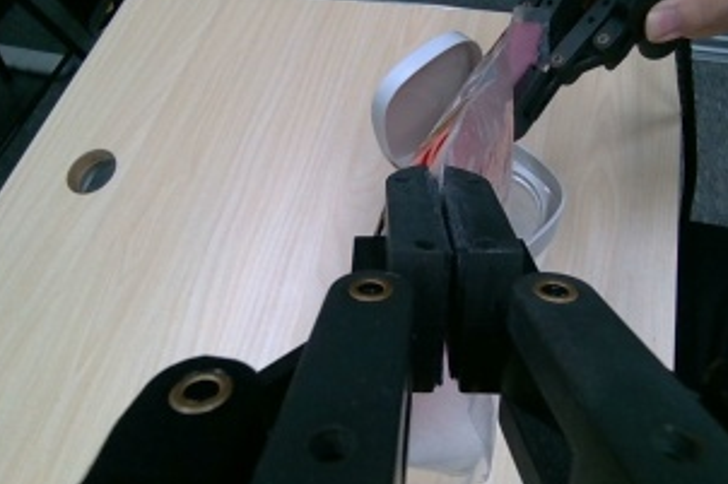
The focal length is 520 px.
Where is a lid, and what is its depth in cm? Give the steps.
Pixel: (420, 85)
Endpoints: (379, 145), (457, 32)
Apparent size = sqrt((457 - 379)**2 + (145 - 32)**2) = 137 px
Actual size ~ 7.3 cm
Depth = focal length * actual size / apparent size = 520 * 7.3 / 137 = 27.7 cm
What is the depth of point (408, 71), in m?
0.27
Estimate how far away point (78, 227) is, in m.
0.47
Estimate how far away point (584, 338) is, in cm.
6.5
